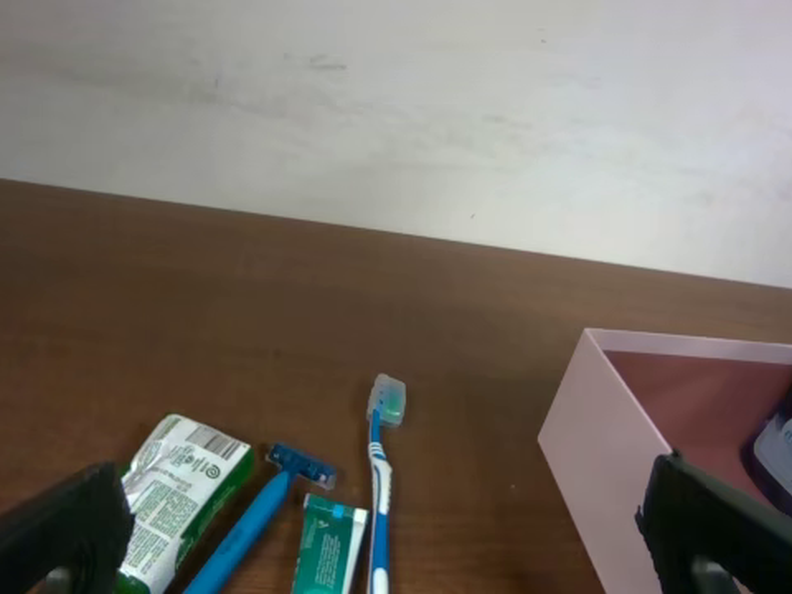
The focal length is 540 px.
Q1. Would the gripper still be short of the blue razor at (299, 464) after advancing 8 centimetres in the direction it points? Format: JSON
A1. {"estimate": true}

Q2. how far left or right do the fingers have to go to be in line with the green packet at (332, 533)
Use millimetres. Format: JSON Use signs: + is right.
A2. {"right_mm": -29}

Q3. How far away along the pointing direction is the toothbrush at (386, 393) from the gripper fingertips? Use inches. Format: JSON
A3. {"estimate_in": 8.8}

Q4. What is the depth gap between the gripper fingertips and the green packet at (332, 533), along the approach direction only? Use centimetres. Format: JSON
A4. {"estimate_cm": 11.5}

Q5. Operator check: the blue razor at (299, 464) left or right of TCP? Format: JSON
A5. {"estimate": "left"}

